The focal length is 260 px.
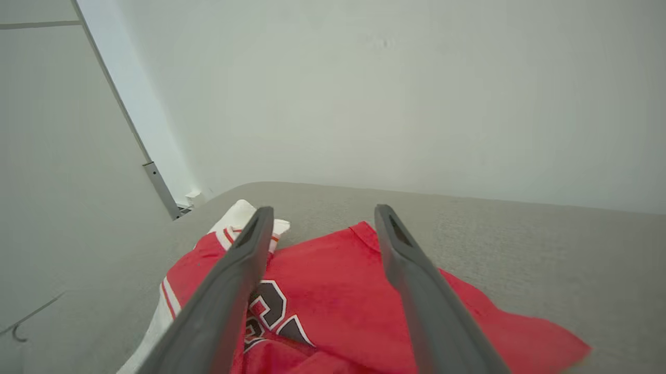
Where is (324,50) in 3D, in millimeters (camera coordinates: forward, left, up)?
(573, 16, 304)

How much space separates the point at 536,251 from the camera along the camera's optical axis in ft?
0.876

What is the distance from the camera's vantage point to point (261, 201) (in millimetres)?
498

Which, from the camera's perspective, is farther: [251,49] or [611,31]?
[251,49]

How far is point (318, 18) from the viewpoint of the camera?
551 millimetres

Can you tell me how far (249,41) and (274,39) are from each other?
0.090 metres

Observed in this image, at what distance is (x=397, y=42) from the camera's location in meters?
0.489

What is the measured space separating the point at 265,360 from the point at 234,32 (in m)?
0.769

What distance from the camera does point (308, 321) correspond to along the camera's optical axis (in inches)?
8.31

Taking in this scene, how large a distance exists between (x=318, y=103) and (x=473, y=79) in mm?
343

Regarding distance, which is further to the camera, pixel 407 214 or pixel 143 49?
pixel 143 49

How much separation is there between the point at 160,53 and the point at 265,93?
0.513 meters

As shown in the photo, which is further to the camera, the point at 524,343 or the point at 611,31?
the point at 611,31

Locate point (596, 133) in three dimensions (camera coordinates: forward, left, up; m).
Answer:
(0.391, -0.424, 0.083)

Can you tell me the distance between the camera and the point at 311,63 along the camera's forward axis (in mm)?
603

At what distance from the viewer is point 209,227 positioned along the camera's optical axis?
439 millimetres

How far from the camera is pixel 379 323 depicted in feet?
0.654
